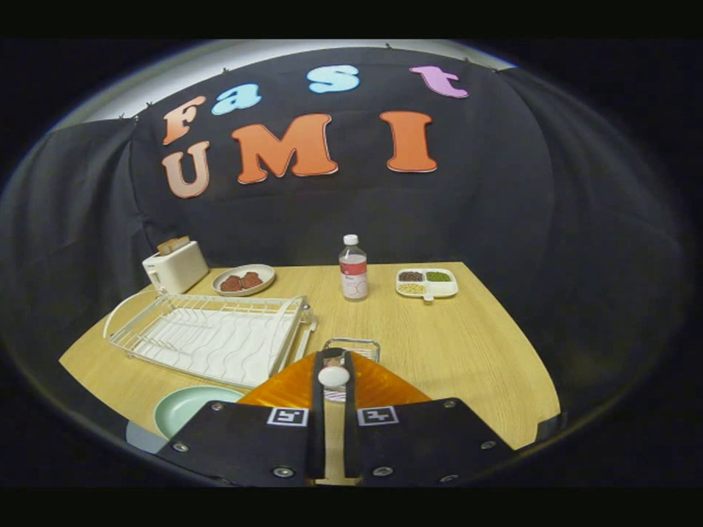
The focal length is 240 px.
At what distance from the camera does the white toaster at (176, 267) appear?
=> 57.7 centimeters
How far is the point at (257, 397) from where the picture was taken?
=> 8.4 centimeters
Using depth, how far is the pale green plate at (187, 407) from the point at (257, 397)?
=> 33.6 centimeters
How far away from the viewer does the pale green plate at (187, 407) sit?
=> 24.7 centimeters
